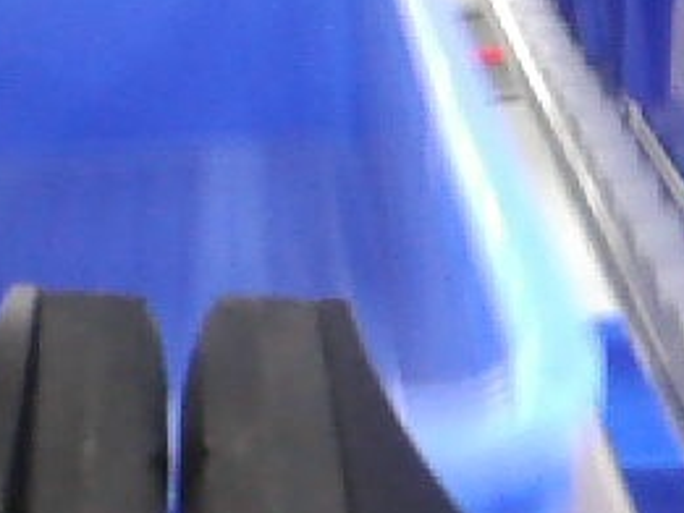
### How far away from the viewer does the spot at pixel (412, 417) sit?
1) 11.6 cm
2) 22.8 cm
2) 22.8 cm

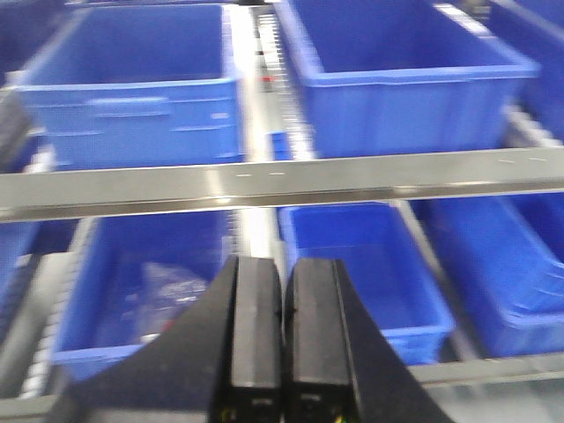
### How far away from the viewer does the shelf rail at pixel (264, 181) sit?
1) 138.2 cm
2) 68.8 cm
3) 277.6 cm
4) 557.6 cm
2) 68.8 cm

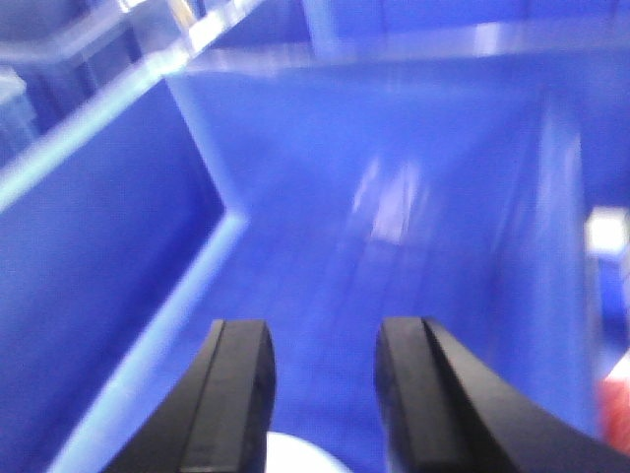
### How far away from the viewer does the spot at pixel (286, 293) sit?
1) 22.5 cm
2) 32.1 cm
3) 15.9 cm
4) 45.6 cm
4) 45.6 cm

